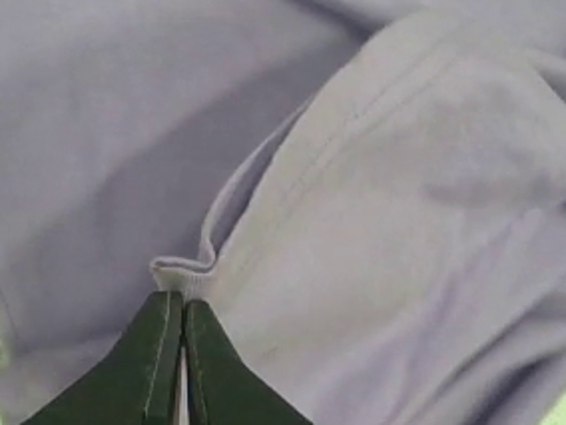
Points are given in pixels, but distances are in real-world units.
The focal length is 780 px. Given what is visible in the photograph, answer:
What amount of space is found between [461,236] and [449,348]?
0.045 metres

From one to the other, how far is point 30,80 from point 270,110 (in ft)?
0.276

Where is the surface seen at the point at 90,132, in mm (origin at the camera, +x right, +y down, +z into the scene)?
(-62, -26, 246)

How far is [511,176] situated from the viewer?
28.1cm

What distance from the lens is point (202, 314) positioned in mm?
130

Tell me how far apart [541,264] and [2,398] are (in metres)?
0.207

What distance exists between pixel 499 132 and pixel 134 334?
0.182 m

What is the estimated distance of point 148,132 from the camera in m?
0.255

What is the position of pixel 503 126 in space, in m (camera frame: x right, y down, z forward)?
(0.072, -0.028, 0.268)

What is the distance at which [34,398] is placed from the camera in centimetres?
24.9

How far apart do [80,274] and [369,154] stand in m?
0.100

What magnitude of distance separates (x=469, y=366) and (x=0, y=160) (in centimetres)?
20.1

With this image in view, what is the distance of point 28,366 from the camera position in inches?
9.71

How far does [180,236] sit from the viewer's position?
0.267m

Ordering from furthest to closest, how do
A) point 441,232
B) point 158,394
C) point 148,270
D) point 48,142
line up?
1. point 441,232
2. point 148,270
3. point 48,142
4. point 158,394

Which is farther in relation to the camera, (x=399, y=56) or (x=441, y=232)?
(x=441, y=232)

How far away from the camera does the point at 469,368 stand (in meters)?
0.325

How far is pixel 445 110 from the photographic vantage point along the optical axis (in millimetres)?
256

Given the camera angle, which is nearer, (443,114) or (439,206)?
(443,114)

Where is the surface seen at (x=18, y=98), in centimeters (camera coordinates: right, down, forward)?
(-8.1, -3.5, 23.3)

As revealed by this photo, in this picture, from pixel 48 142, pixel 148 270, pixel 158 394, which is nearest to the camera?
pixel 158 394

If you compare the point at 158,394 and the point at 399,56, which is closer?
the point at 158,394

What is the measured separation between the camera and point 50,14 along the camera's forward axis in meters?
0.233
